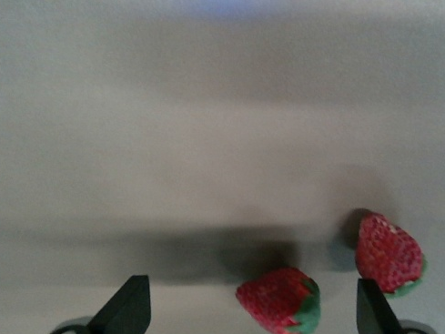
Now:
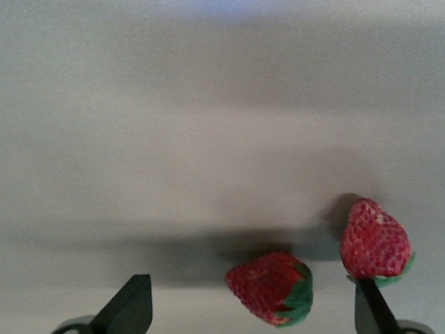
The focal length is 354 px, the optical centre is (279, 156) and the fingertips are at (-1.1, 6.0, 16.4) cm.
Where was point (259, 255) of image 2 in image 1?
[268, 268]
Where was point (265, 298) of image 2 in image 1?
[275, 314]
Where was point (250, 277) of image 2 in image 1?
[260, 293]
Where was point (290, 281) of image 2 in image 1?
[299, 297]
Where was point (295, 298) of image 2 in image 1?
[304, 313]
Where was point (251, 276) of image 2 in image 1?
[261, 292]
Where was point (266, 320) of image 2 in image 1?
out of view
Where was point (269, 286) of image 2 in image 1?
[279, 302]
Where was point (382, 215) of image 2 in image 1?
[393, 226]
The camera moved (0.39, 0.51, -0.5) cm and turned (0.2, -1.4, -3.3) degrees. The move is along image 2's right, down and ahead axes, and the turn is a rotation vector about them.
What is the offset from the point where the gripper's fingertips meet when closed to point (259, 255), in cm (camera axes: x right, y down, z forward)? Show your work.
Match in image 1: (268, 268)
Lens distortion: small
With the camera's turn undone = (268, 268) rotated by (-0.2, 1.4, 3.3) degrees = (270, 269)
Parallax in y = 269 − 255 = 14 px
Pixels from centre = 269 − 156 = 113 px
Depth = (focal length × move down − pixels from centre × move ahead) / parallax = (354 × 0.51 − 113 × (-0.5)) / 14 = (180.54 − (-56.5)) / 14 = 237.04 / 14 = 16.9 cm
Right of the camera = (x − centre x) × depth / focal length = (259 − 279) × 16.9 / 354 = -1.0 cm
Down from the camera = (y − centre y) × depth / focal length = (255 − 156) × 16.9 / 354 = 4.7 cm
From the fingertips = (right, down, depth) − fingertips = (-1.0, 4.7, 16.9) − (-1.1, 6.0, 16.4) = (0.1, -1.3, 0.5) cm
Is that point where the fingertips would close? maybe
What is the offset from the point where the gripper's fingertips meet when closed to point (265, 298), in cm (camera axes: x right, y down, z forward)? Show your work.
Match in image 1: (275, 314)
Lens distortion: small
With the camera's turn undone = (275, 314) rotated by (-0.2, 1.4, 3.3) degrees = (275, 315)
Parallax in y = 315 − 298 = 17 px
Pixels from centre = 315 − 156 = 159 px
Depth = (focal length × move down − pixels from centre × move ahead) / parallax = (354 × 0.51 − 159 × (-0.5)) / 17 = (180.54 − (-79.5)) / 17 = 260.04 / 17 = 15.3 cm
Right of the camera = (x − centre x) × depth / focal length = (265 − 279) × 15.3 / 354 = -0.6 cm
Down from the camera = (y − centre y) × depth / focal length = (298 − 156) × 15.3 / 354 = 6.1 cm
From the fingertips = (right, down, depth) − fingertips = (-0.6, 6.1, 15.3) − (-1.1, 6.0, 16.4) = (0.5, 0.1, -1.1) cm
Is that point where the fingertips would close? yes
